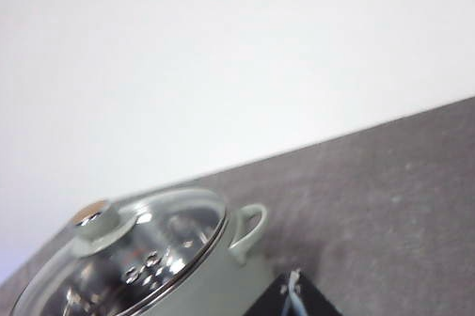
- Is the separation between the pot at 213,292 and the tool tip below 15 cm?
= No
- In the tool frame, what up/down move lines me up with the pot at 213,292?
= 13.9 cm down
